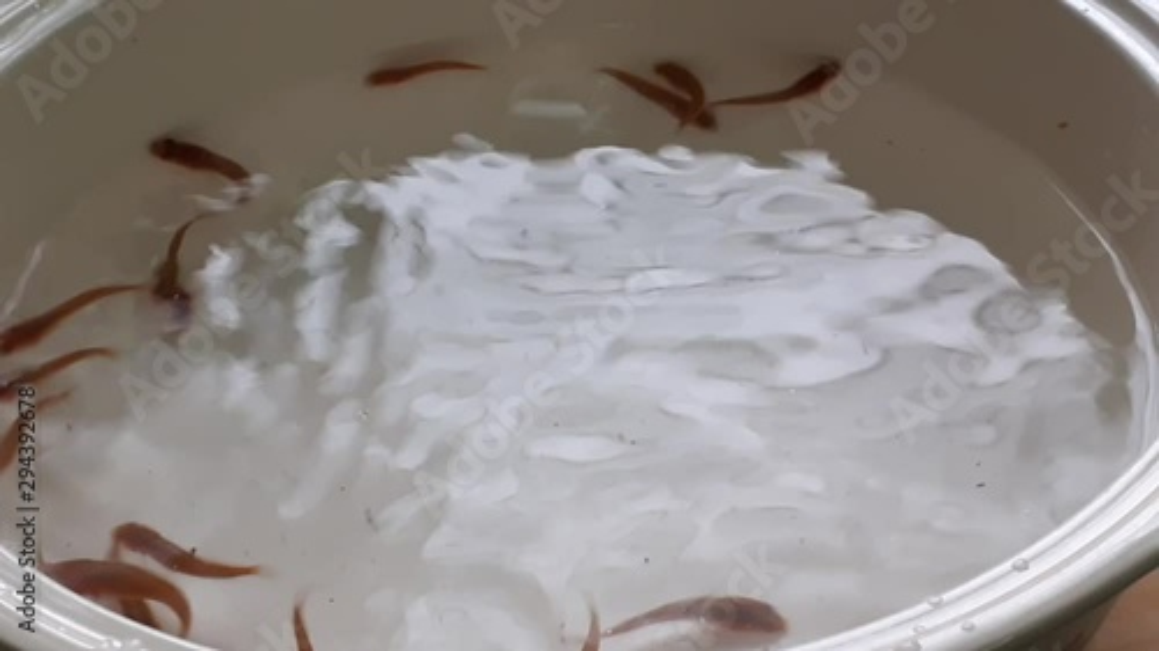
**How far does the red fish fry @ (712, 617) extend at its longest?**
It comes to about 1.5 in.

